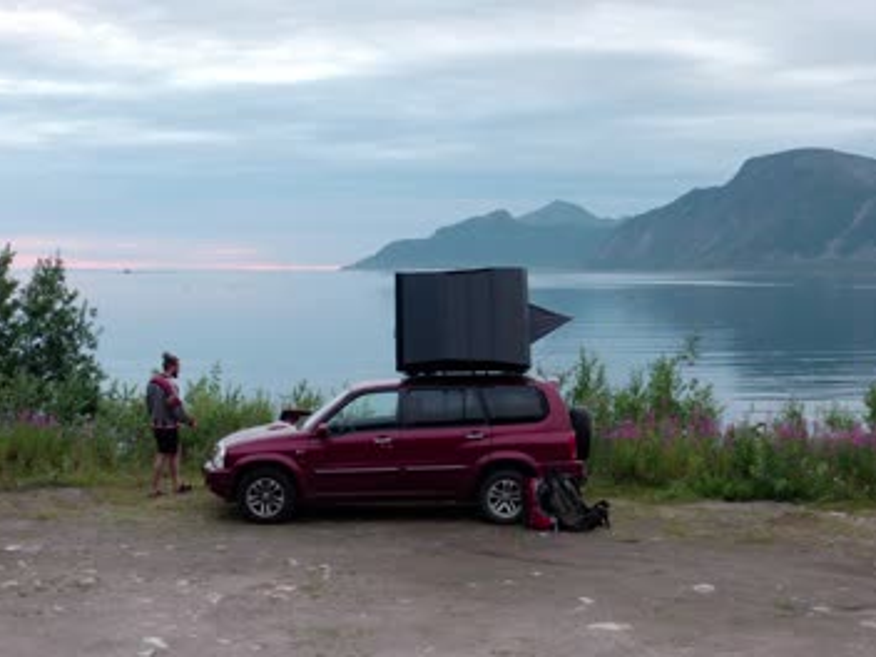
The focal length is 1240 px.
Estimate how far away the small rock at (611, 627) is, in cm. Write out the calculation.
Edge pixels: (587, 626), (632, 627)
Physical span ~ 35.2 cm
Span in pixels = sqrt((632 - 587)**2 + (627 - 626)**2) = 45 px
Distance from the camera = focal length * physical span / span in pixels = 1240 * 35.2 / 45 = 970.0 cm
